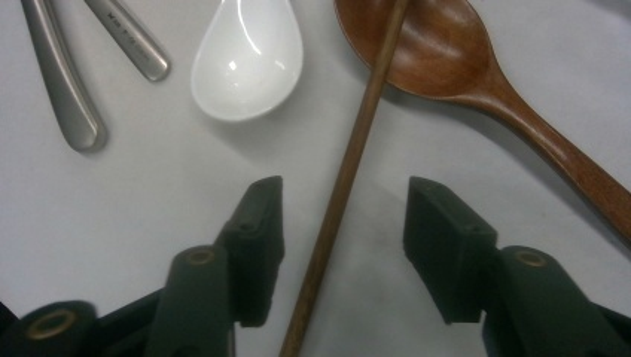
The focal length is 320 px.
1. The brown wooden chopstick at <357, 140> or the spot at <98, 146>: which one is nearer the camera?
The brown wooden chopstick at <357, 140> is the nearer one.
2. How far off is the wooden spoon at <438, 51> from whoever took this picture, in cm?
It's roughly 11.5 cm from the lens.
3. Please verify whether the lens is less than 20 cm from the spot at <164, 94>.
yes
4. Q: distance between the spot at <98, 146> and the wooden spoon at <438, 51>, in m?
I'd say 0.144 m.
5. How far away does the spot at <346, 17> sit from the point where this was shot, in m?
It's about 0.118 m away.
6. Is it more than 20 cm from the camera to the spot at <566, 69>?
no
